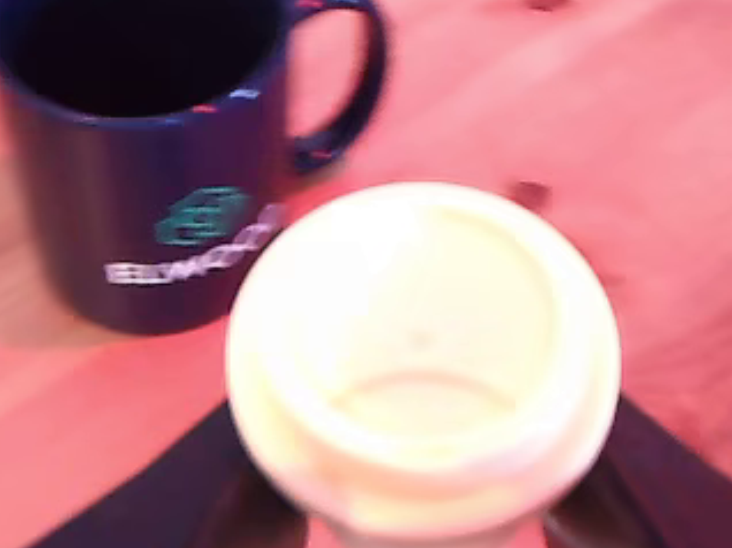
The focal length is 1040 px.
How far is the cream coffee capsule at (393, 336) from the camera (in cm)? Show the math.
Actual size ≈ 3.4 cm
Edge pixels: (288, 230), (556, 499)
Apparent size = √((556 − 288)² + (499 − 230)²) = 380 px
Distance = focal length × actual size / apparent size = 1040 × 3.4 / 380 = 9.3 cm
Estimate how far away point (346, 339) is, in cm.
9.4
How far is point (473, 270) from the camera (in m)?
0.098
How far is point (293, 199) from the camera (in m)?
0.356
